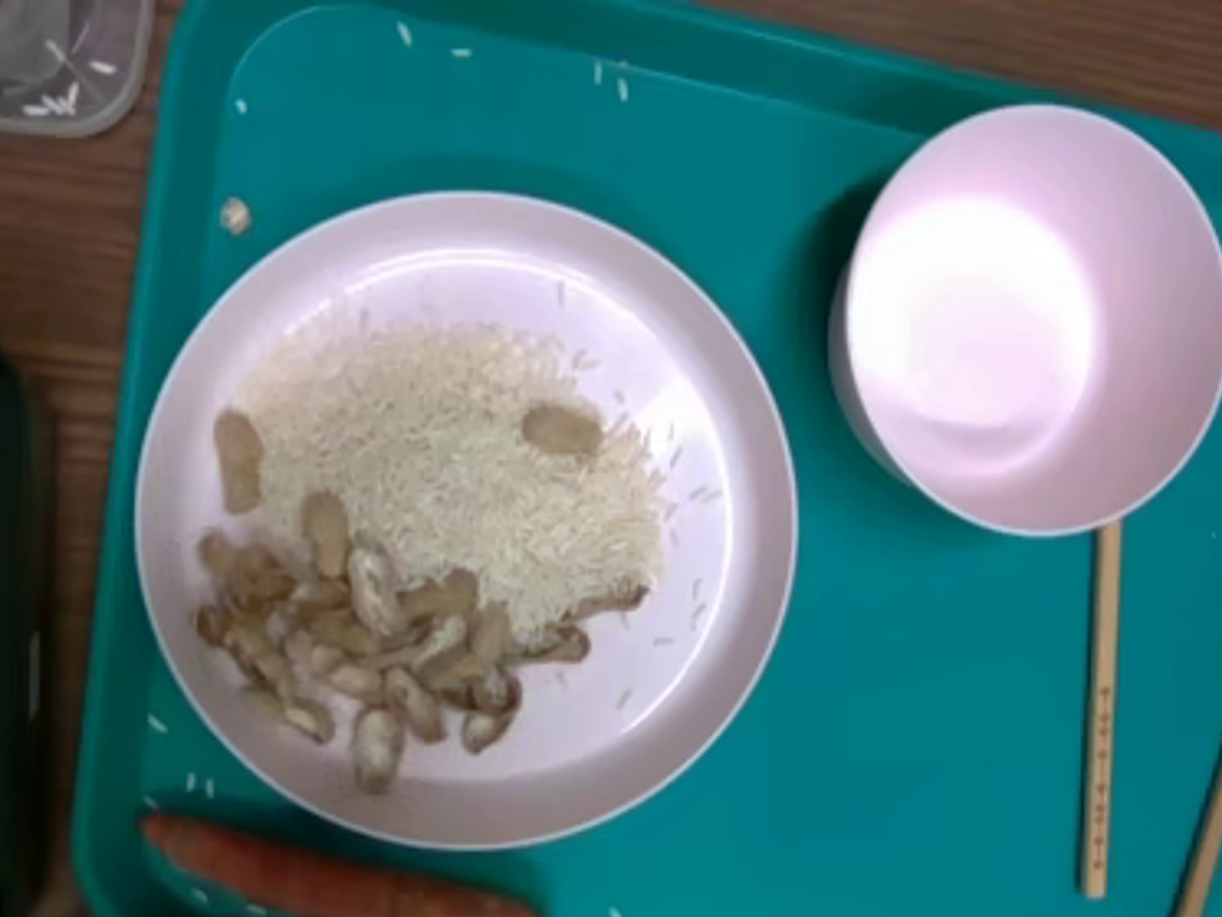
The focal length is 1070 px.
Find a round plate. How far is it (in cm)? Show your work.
Position in the image: (441, 258)
Edges: (136, 520), (793, 520)
Size in pixels = 793 − 136 = 657 px
True size ≈ 18.6 cm
Depth = focal length × true size ÷ size in pixels = 1070 × 18.6 ÷ 657 = 30.3 cm
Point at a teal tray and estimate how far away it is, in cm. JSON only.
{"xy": [842, 856], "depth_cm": 35.1}
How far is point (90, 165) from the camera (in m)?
0.299
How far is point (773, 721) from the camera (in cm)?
34.4
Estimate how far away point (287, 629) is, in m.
0.305
